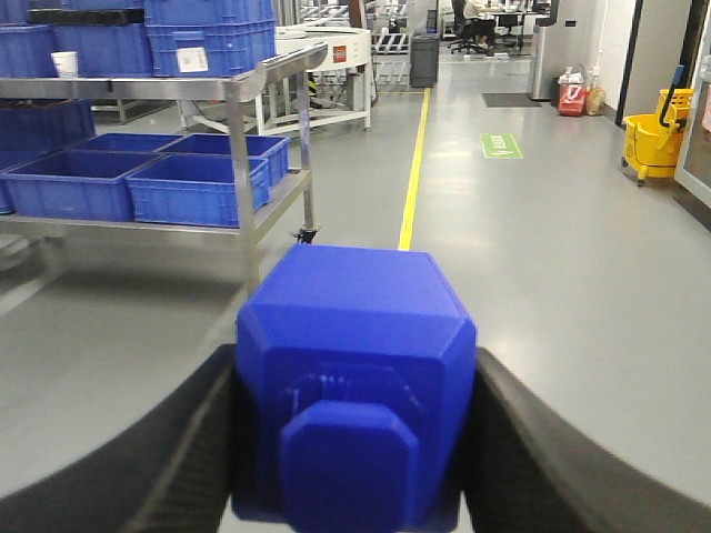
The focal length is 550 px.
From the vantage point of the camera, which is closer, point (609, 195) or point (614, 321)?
point (614, 321)

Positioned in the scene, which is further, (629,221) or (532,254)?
(629,221)

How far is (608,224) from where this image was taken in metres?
2.786

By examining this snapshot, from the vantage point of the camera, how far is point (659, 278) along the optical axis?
2.286 metres

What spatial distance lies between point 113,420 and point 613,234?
2.291 metres

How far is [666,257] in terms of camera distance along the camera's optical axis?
8.066 ft

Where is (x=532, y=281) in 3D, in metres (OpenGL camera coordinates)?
(0.723, -0.137, -2.280)

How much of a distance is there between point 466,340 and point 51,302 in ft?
7.959

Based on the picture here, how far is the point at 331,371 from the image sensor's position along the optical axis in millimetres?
94

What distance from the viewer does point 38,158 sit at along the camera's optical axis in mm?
2129

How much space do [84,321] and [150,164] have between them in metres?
0.635

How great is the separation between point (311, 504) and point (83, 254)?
276.4 centimetres

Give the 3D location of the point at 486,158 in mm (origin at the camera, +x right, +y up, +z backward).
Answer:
(900, 635, -3864)

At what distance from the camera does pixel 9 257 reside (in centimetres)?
255.2

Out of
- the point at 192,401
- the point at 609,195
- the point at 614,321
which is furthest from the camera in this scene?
the point at 609,195

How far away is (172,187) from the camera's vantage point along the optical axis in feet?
6.015

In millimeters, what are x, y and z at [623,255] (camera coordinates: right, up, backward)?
(1190, -33, -2480)

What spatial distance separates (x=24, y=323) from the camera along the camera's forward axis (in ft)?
6.715

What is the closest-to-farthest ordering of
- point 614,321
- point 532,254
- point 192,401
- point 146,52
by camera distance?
point 192,401 → point 146,52 → point 614,321 → point 532,254

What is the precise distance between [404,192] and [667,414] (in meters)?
1.967

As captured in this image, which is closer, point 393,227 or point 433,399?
point 433,399

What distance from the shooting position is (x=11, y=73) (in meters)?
1.826

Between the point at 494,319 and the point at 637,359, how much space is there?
472 millimetres
